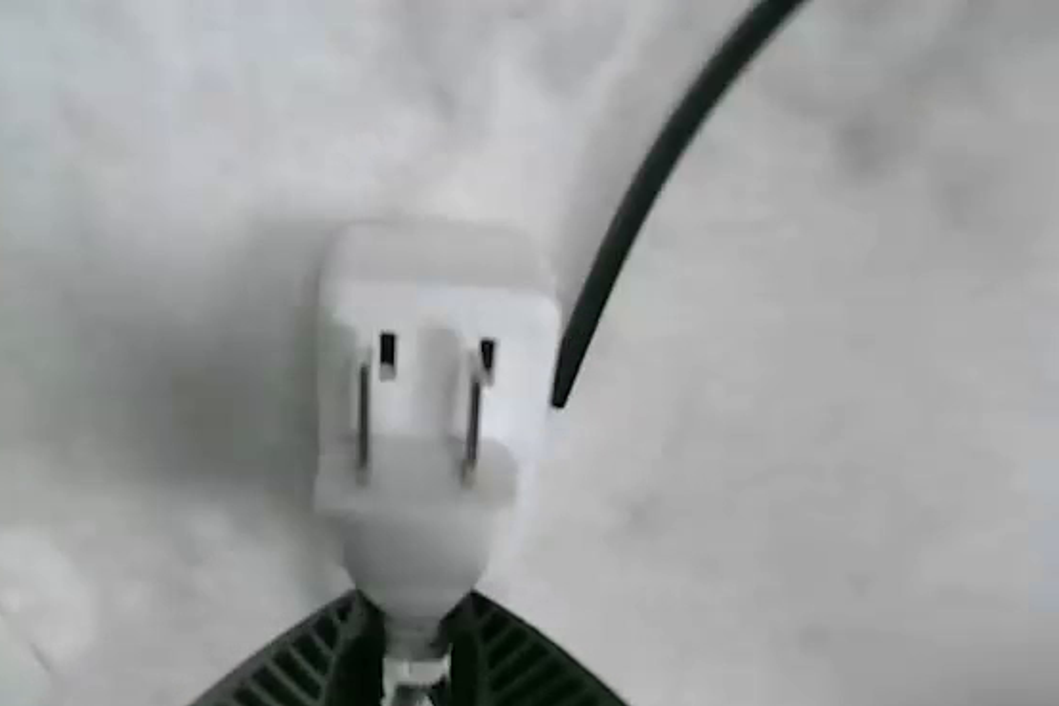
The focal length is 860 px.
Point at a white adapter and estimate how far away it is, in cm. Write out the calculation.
Pixel: (440, 316)
Edge pixels: (433, 621), (442, 223)
Apparent size = sqrt((442 - 433)^2 + (621 - 223)^2) = 398 px
Physical size ≈ 5.8 cm
Depth = focal length * physical size / apparent size = 860 * 5.8 / 398 = 12.5 cm
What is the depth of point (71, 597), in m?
0.170
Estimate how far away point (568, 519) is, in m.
0.160
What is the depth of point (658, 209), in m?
0.129
